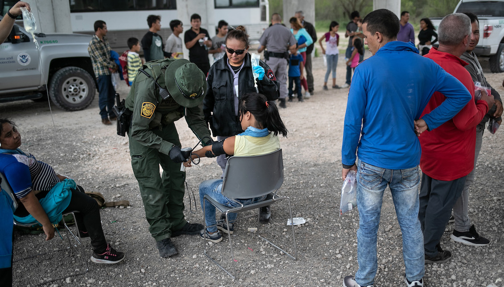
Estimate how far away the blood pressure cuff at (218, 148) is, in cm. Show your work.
Endpoints: (218, 140), (218, 155)
Actual size ≈ 11.4 cm
Apparent size = 155 - 140 = 15 px
Focal length ≈ 410 px
Depth = focal length × actual size / apparent size = 410 × 11.4 / 15 = 311.6 cm
